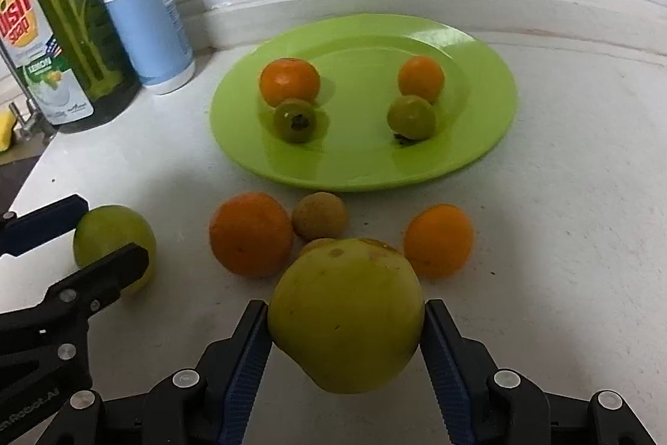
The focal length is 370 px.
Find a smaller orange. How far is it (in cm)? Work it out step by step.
Location: (285, 79)
Edge pixels: (259, 85), (320, 77)
Size in the image = √((320 − 259)² + (85 − 77)²) = 62 px
Real size ≈ 4.2 cm
Depth = focal length × real size / size in the image = 370 × 4.2 / 62 = 25.1 cm
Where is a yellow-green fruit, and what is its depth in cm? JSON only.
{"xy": [345, 314], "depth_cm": 9.4}
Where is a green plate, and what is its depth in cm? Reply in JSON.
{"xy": [358, 55], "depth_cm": 29.7}
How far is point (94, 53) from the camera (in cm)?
25.8
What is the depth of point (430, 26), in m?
0.295
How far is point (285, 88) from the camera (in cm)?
23.3
